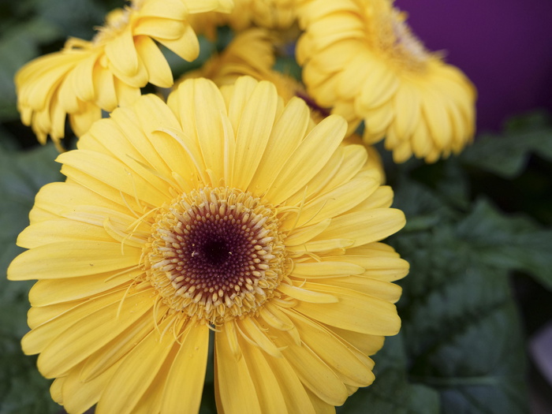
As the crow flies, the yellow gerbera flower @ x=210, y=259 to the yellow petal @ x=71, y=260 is 0.03 m.
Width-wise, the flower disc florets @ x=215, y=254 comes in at 0.03 m.
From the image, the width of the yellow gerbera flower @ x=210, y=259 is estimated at 0.09 m.
